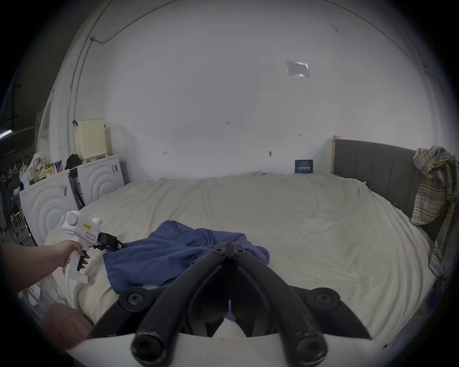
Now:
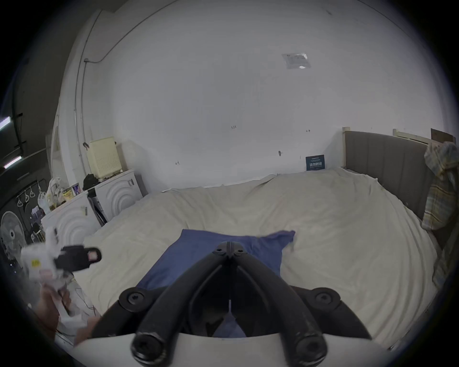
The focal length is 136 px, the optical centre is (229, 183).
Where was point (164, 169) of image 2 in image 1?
[150, 159]
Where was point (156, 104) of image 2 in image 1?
[152, 91]
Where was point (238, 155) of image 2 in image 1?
[229, 151]
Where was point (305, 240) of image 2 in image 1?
[300, 232]
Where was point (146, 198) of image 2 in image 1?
[128, 186]
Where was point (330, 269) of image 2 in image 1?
[328, 261]
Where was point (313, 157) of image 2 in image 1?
[302, 161]
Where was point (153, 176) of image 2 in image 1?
[138, 165]
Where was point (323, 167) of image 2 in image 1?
[311, 171]
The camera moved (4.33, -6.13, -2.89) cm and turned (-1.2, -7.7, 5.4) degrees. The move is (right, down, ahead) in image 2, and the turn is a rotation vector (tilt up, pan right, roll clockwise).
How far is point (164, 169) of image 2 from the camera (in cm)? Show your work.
In image 1: (150, 159)
Lens distortion: too large to triangulate
Estimated depth ≈ 139.0 cm
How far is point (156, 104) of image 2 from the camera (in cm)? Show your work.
In image 1: (152, 91)
Lens distortion: too large to triangulate
Estimated depth ≈ 113.7 cm
